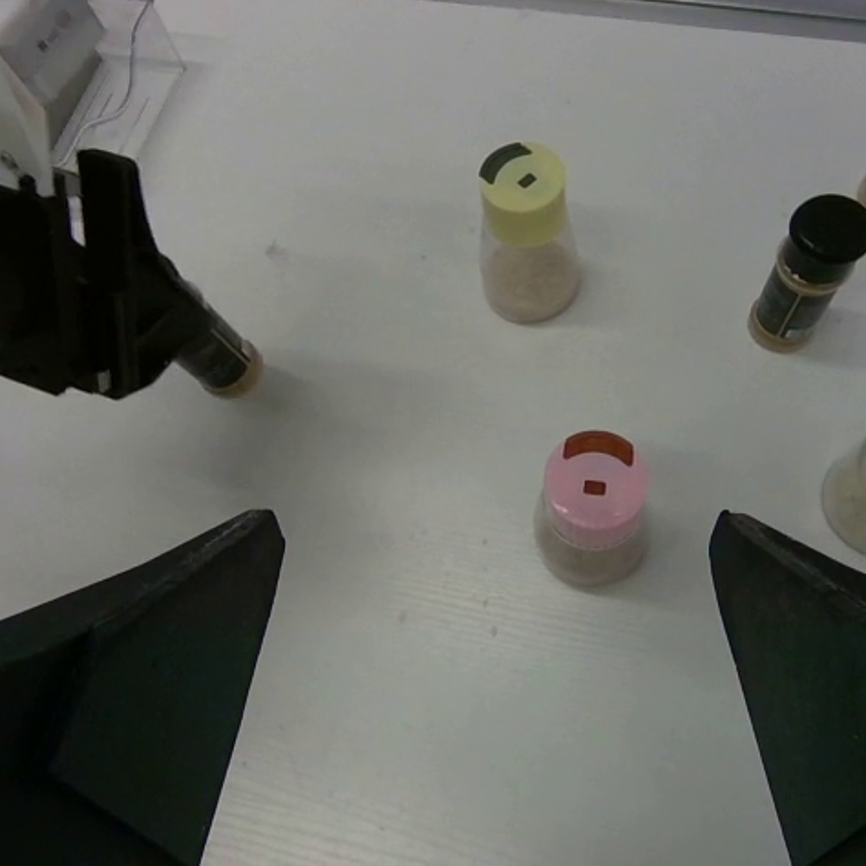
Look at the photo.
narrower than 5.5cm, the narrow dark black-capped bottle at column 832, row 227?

Yes.

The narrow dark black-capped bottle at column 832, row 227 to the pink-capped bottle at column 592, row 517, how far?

About 19.3cm.

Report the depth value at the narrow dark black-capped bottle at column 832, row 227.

About 35.6cm.

